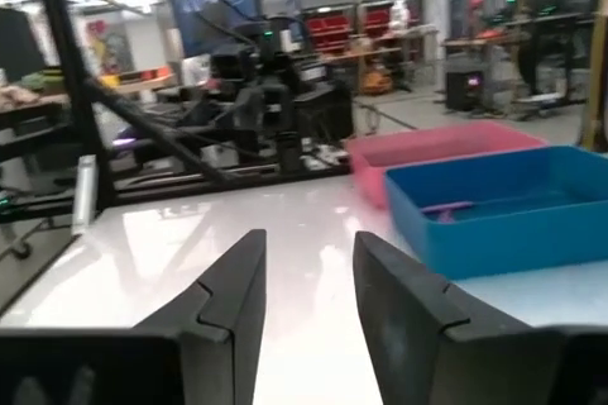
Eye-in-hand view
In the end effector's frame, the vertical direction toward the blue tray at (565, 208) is down.
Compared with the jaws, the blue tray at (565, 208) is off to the right.
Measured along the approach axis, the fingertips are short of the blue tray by 29.0 centimeters.
